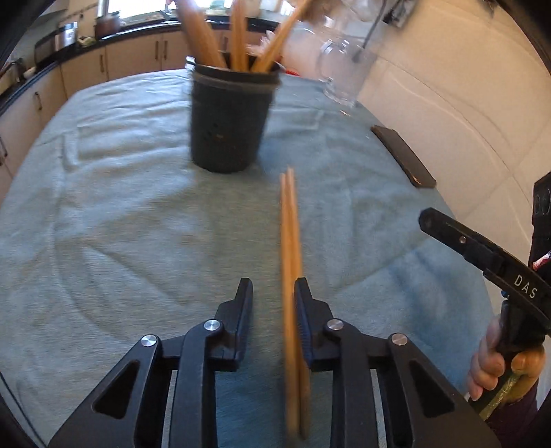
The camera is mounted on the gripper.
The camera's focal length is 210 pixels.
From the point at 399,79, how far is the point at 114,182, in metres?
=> About 0.677 m apart.
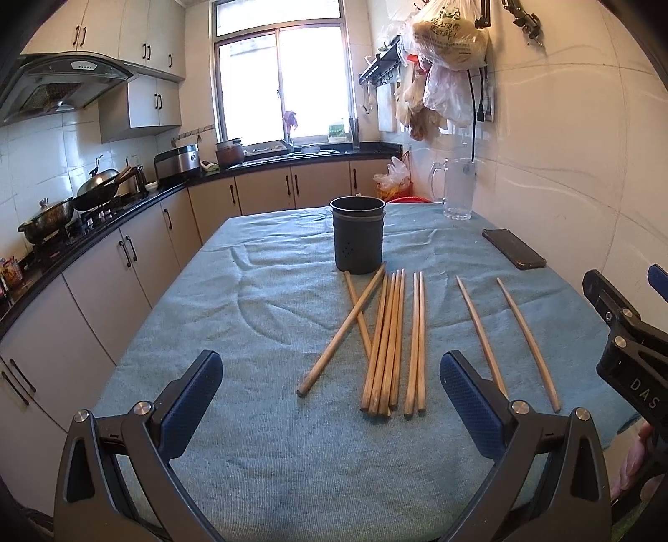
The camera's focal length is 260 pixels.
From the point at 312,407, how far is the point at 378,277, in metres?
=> About 0.206 m apart.
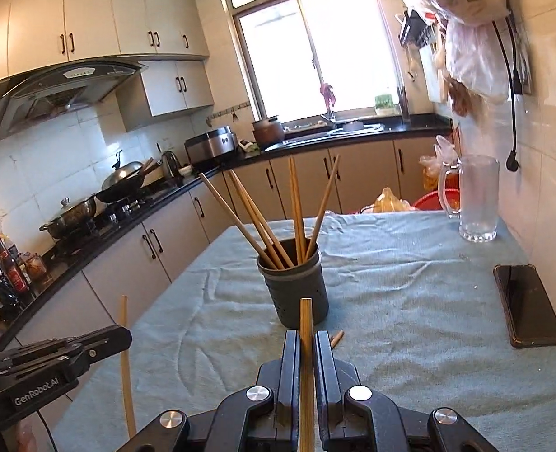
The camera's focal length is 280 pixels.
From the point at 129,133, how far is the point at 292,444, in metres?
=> About 2.134 m apart.
